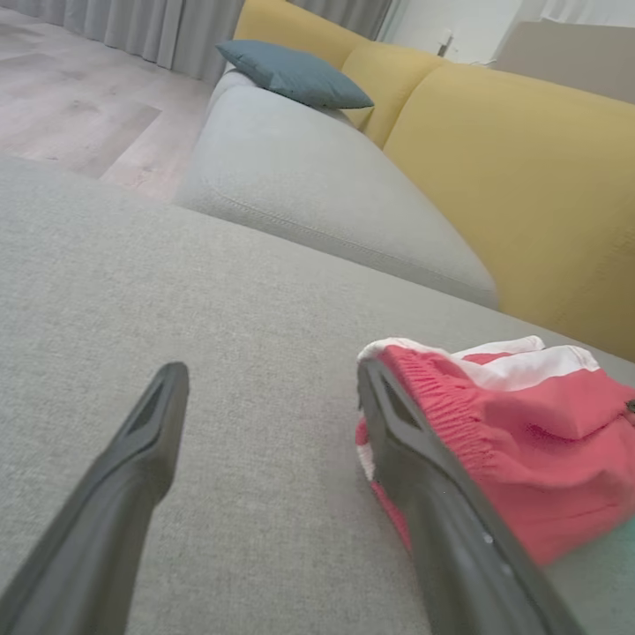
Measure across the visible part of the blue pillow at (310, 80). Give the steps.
Real size ≈ 64.9 cm
Edges: (218, 44), (372, 104)
Size in pixels = √((372 - 218)² + (104 - 44)²) = 165 px
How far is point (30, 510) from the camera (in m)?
0.161
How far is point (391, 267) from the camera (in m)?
0.668
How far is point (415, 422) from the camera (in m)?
0.083
